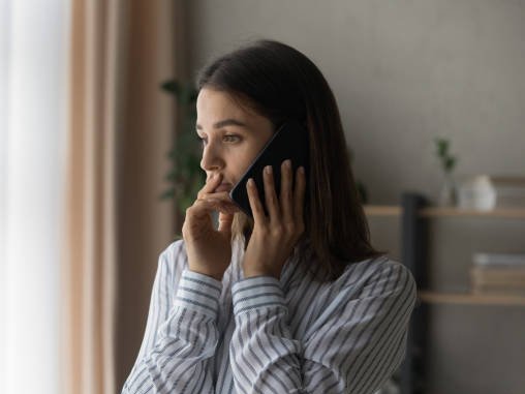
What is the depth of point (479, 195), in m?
3.113
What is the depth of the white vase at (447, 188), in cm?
321.3
